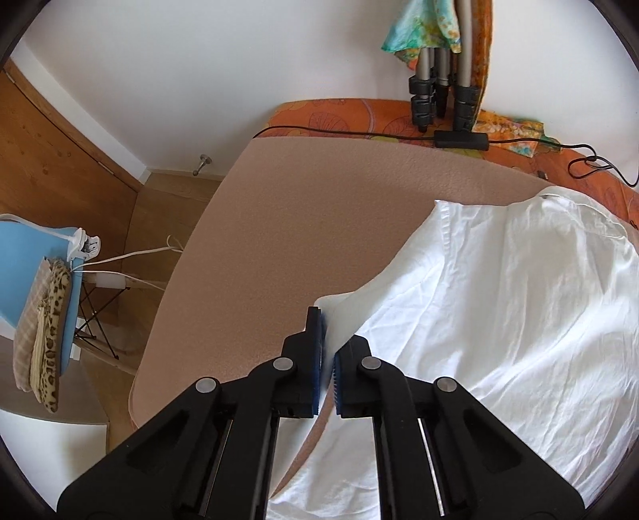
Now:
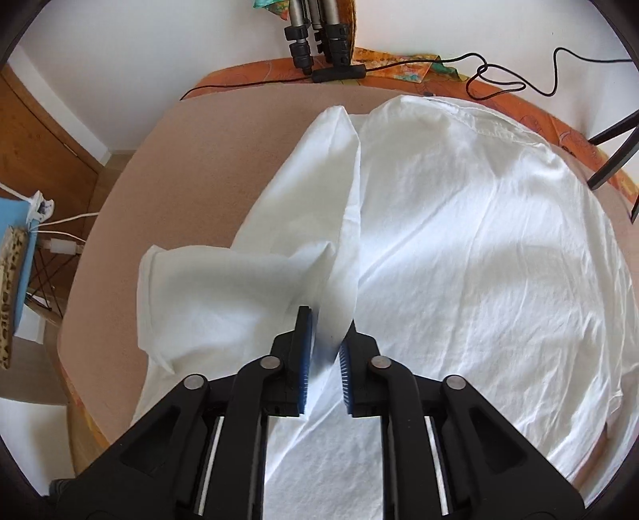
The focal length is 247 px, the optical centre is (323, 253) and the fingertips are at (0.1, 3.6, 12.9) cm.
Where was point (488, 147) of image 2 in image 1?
[594, 252]
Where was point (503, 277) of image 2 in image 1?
[589, 363]
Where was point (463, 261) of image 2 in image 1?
[569, 358]
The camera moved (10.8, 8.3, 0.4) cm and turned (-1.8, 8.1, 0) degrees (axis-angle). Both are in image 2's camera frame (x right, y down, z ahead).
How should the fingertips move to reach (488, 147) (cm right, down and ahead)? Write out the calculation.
Match in image 1: (594, 252)
Lens distortion: too large to triangulate
Depth by eye ≈ 15.5 cm
Right of the camera ≈ 13.5 cm
Down from the camera ≈ -8.6 cm
From the fingertips = (right, down, depth) - fingertips = (13.5, -8.6, 15.5) - (0.1, 3.6, 12.9) = (13.4, -12.2, 2.6) cm
Would closing now pinch that exact spot? no
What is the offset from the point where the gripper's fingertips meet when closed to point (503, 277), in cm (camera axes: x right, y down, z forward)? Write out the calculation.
Match in image 1: (589, 363)
Lens distortion: too large to triangulate
Depth by eye ≈ 13.6 cm
Right of the camera ≈ 12.4 cm
Down from the camera ≈ 1.7 cm
From the fingertips = (right, down, depth) - fingertips = (12.4, 1.7, 13.6) - (0.1, 3.6, 12.9) = (12.3, -1.9, 0.7) cm
Would closing now pinch that exact spot? no
